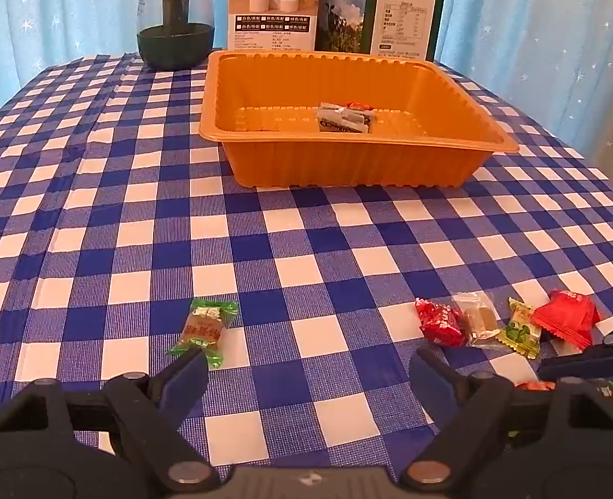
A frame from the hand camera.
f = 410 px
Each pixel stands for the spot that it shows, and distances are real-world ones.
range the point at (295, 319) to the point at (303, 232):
83 mm.
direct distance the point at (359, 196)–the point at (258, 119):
166 mm.
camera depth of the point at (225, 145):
301 mm.
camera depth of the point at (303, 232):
308 mm.
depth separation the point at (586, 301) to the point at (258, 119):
205 mm.
